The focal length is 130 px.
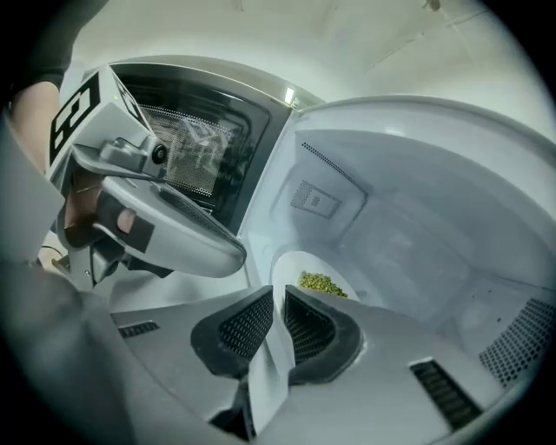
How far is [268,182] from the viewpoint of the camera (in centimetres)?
19.2

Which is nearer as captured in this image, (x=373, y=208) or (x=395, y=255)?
(x=395, y=255)

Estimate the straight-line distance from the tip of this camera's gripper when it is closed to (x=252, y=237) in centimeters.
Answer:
12.1

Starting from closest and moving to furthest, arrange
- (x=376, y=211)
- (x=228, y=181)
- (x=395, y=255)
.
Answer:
(x=228, y=181), (x=395, y=255), (x=376, y=211)

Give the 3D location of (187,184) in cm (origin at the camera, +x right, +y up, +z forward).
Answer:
(-14.6, 6.0, 18.1)

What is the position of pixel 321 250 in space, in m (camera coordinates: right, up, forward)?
(0.100, -0.067, 0.296)

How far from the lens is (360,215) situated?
0.313m

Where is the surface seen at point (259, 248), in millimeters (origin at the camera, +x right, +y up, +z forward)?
(-31, -42, 207)

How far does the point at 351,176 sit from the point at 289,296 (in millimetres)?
241

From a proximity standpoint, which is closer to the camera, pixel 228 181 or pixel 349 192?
pixel 228 181

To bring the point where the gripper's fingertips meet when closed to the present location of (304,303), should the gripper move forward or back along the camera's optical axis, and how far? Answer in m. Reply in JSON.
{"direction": "back", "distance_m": 0.028}

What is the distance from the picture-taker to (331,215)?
318mm

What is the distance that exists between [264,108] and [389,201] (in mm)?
300

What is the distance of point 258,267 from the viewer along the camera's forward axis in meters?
0.170

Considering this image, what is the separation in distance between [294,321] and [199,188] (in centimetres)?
21.7

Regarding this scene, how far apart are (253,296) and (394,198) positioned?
0.306m

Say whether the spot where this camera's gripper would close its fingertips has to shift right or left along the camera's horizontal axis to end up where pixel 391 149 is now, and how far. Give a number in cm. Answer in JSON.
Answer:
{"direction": "right", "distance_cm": 8.4}

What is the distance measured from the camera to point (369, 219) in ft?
0.965

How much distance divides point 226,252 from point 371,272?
0.326 metres

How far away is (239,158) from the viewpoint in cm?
17.4

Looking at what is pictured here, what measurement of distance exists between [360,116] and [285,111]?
11.4 cm

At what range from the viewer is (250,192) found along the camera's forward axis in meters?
0.198

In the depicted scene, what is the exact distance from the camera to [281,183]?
7.66 inches

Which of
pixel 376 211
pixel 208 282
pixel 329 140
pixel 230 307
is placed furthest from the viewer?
pixel 376 211

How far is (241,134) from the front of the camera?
0.159 m

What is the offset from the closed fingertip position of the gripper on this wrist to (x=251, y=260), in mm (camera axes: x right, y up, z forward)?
(-33, -3, 79)

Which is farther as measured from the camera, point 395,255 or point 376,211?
point 376,211
